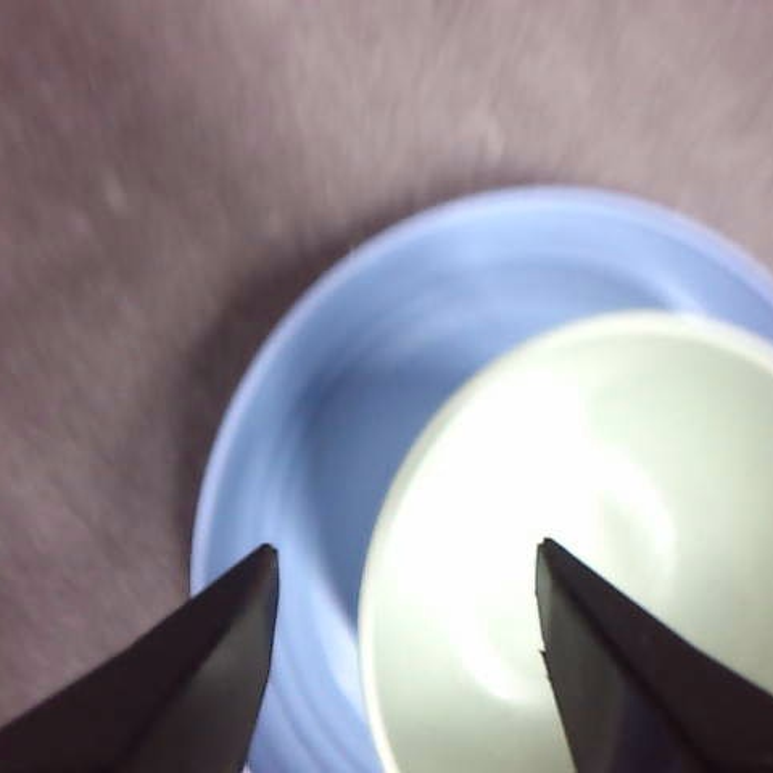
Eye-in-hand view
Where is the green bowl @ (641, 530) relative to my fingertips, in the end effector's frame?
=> Move the gripper 69 millimetres right, 47 millimetres down and 87 millimetres forward.
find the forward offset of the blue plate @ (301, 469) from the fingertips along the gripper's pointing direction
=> Roughly 72 millimetres ahead of the tips.
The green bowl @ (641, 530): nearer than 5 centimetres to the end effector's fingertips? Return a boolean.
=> False
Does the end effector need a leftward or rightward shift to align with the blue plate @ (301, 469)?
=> Left.
